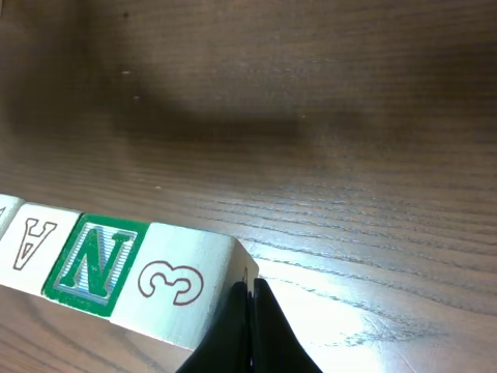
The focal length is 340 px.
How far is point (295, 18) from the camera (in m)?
0.173
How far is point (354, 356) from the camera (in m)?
0.177
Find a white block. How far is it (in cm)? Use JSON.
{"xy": [27, 253], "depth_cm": 10.7}
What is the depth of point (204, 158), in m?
0.198
